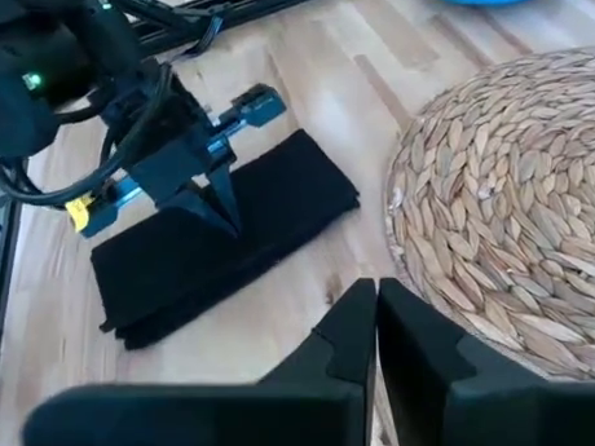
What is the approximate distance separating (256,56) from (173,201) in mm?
292

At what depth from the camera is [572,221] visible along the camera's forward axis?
0.300 m

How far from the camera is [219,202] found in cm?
36.7

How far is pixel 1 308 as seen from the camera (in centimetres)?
40.3

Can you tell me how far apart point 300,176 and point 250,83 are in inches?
7.17

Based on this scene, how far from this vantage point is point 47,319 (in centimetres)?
38.2

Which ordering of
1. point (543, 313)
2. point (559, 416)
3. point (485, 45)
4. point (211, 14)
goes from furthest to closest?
point (211, 14) → point (485, 45) → point (543, 313) → point (559, 416)

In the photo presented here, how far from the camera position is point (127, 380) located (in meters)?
0.328

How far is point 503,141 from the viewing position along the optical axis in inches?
14.33

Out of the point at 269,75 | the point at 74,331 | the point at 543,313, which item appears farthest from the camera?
the point at 269,75

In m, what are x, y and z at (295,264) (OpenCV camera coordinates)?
(-0.001, 0.034, 0.351)

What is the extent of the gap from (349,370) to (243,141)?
417 mm

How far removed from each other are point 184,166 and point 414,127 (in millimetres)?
221

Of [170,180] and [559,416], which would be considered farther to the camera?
[170,180]

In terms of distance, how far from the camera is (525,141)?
0.358m

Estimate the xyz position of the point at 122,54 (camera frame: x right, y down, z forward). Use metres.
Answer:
(-0.114, -0.110, 0.289)

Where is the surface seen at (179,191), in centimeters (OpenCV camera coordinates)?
(-9.1, -2.4, 33.9)

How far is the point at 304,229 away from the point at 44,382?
23.5 centimetres

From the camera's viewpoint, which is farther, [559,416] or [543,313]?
[543,313]

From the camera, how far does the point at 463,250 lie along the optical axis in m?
0.309

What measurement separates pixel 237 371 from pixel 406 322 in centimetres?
25.9

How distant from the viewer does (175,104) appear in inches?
11.67
